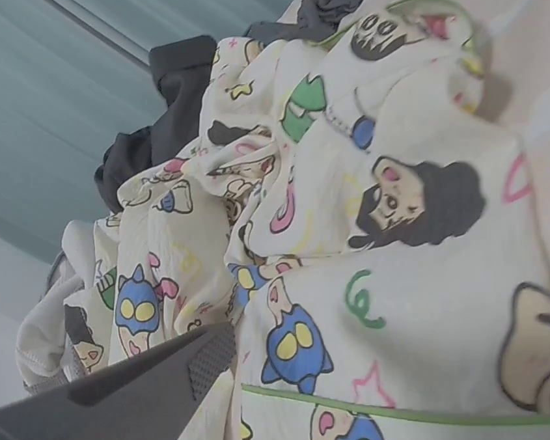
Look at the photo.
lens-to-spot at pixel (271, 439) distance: 0.160 meters
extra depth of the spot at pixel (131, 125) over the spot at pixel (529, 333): 1.387 meters
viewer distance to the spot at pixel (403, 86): 0.106 meters
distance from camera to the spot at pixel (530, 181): 0.087 meters
